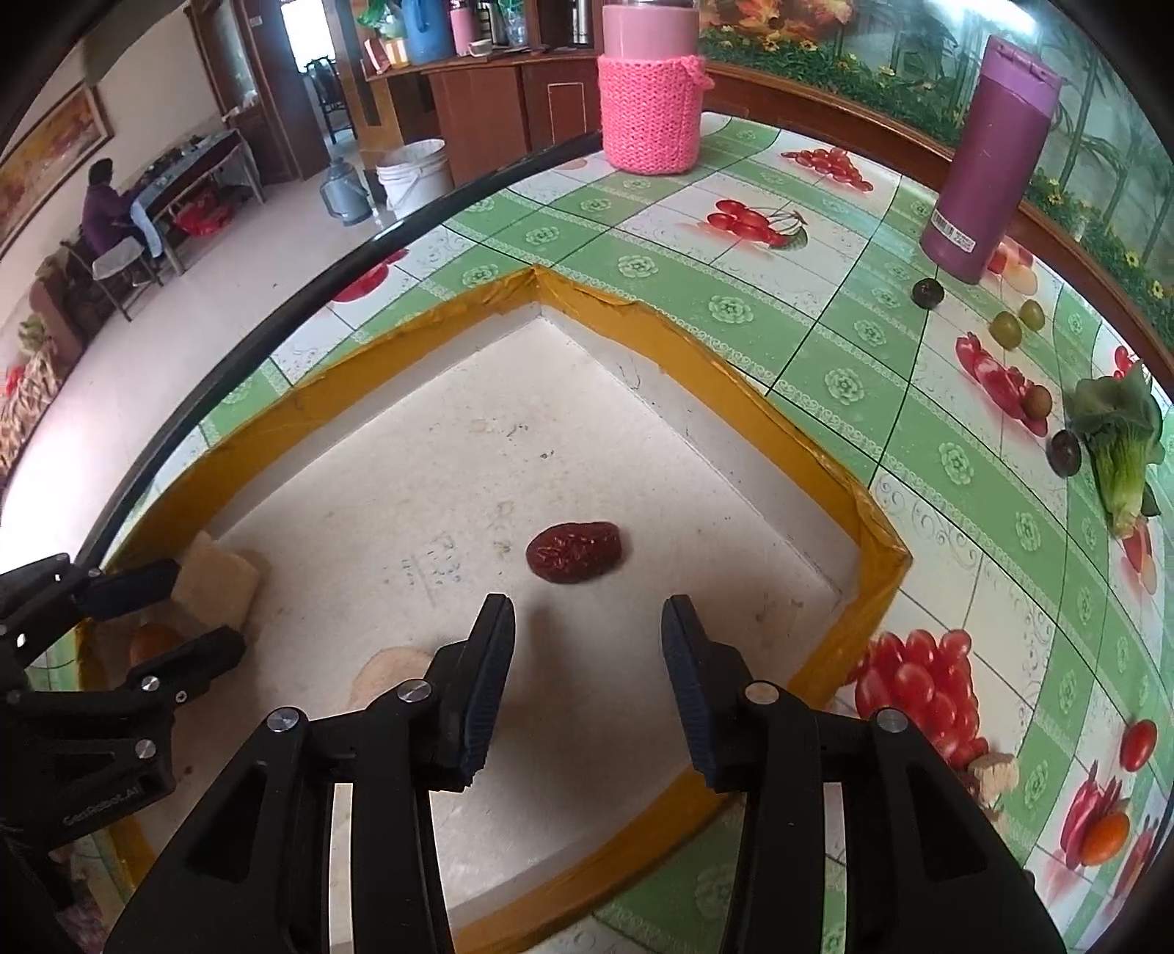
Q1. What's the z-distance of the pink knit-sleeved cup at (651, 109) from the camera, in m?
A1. approximately 0.230 metres

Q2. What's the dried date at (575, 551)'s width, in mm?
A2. approximately 20 millimetres

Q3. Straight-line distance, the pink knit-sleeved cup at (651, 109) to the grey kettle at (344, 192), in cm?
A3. approximately 214.0 centimetres

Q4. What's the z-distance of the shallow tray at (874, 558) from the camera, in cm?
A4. approximately 10.6 centimetres

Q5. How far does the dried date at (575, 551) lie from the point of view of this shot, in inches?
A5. approximately 5.4 inches

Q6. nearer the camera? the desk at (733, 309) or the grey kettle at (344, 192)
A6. the desk

